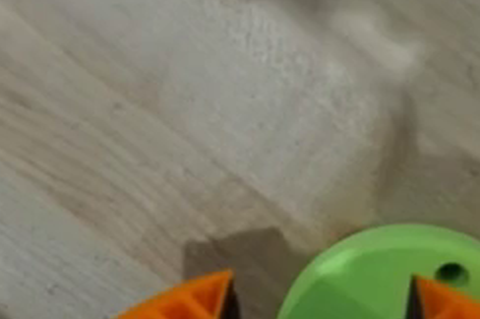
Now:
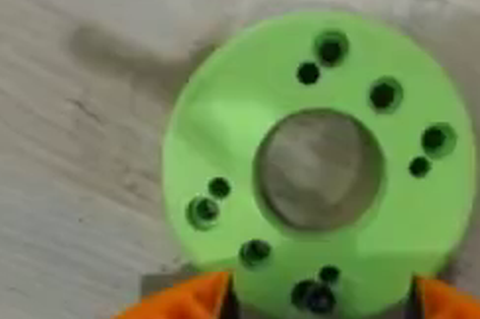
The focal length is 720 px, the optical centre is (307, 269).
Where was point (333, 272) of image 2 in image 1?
out of view
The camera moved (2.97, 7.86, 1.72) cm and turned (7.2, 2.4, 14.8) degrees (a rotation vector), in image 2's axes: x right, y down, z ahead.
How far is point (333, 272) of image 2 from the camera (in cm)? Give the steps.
Match in image 1: out of view, so can't triangulate
Depth by eye: about 21.2 cm
